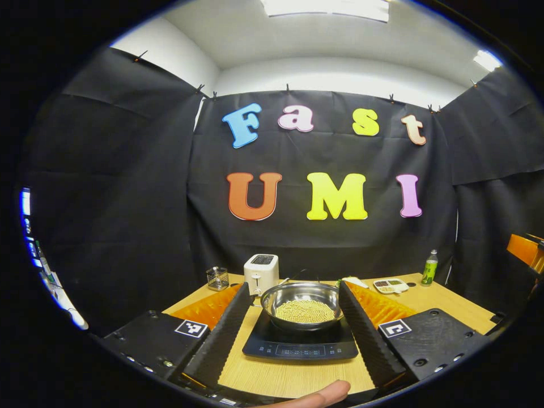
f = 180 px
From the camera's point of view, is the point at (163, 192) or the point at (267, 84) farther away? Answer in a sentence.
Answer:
Comparing the point at (267, 84) with the point at (163, 192), the object at greater depth is the point at (267, 84).
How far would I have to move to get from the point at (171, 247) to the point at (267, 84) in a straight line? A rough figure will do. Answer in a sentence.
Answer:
The distance separating the point at (171, 247) and the point at (267, 84) is roughly 1710 millimeters.
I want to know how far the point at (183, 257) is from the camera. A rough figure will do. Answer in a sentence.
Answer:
The estimated depth of the point at (183, 257) from the camera is 895 millimeters.
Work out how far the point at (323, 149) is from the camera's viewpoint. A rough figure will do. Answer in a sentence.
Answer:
Looking through the camera, the point at (323, 149) is about 991 millimeters away.
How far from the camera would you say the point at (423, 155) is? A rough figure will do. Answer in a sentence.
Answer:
The camera is separated from the point at (423, 155) by 837 millimeters.
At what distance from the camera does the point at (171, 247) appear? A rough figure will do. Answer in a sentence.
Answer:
The camera's distance to the point at (171, 247) comes out to 837 millimeters.
